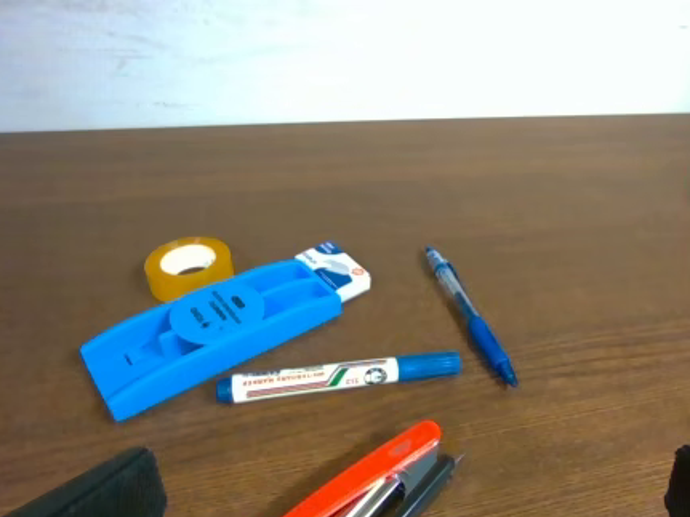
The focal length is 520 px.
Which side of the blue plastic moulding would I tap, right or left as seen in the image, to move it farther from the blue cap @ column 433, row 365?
right

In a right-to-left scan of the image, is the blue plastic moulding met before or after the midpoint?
after

